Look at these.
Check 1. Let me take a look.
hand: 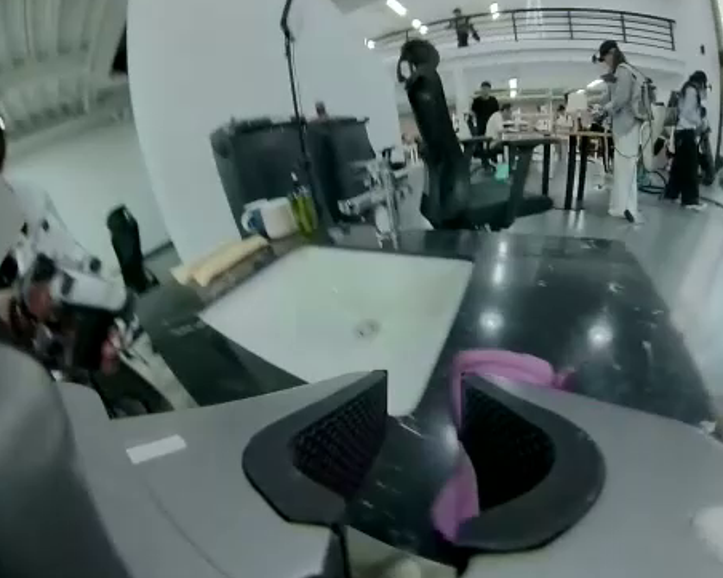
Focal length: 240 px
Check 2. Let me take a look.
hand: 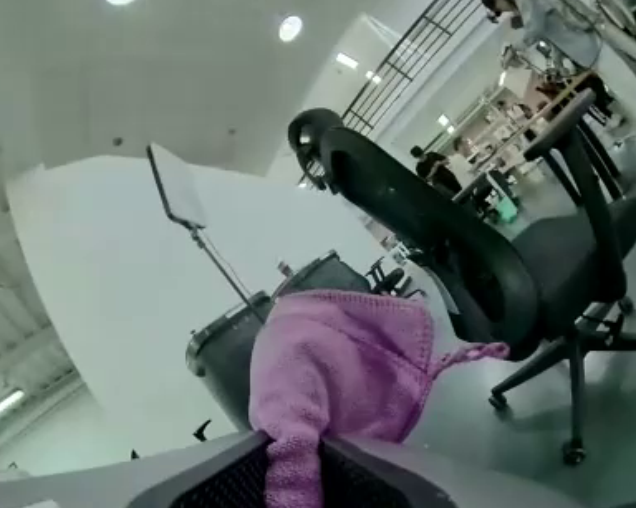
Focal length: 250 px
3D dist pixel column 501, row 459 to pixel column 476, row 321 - 47.8cm
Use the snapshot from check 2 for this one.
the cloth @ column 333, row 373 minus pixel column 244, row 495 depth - 4.6cm
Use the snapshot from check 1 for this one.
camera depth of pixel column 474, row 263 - 37.5cm
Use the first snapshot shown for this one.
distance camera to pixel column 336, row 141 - 175.9cm
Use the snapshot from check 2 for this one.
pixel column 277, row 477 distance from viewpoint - 7.5cm
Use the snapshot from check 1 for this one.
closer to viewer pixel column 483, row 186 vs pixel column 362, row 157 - Pixel column 483, row 186
